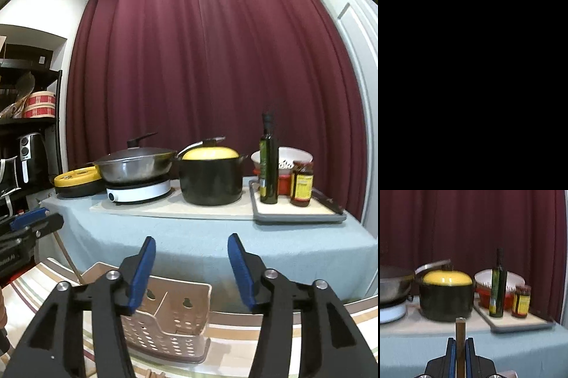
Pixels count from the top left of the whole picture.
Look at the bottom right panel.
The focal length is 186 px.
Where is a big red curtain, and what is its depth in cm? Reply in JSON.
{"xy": [415, 194], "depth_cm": 88.4}
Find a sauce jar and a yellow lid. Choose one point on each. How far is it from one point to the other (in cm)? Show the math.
Sauce jar: pixel (522, 301), depth ≈ 69.8 cm
Yellow lid: pixel (447, 278), depth ≈ 64.9 cm
Gap in the image plane ≈ 29.8 cm
Depth gap = 69.8 − 64.9 = 4.9 cm
Distance = √(gap in the image plane² + depth gap²) = √(29.8² + 4.9²) = 30.2 cm
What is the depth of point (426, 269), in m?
0.780
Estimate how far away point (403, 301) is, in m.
0.659
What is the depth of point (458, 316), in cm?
68.7
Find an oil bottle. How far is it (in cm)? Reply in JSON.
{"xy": [498, 287], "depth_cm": 68.4}
